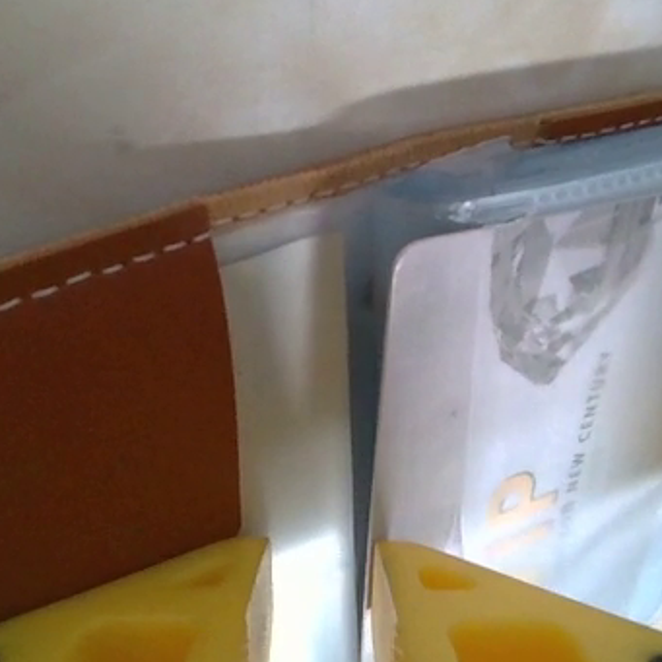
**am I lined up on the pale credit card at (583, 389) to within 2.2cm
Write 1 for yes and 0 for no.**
0

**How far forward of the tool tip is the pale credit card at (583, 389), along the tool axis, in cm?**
approximately 1.2cm

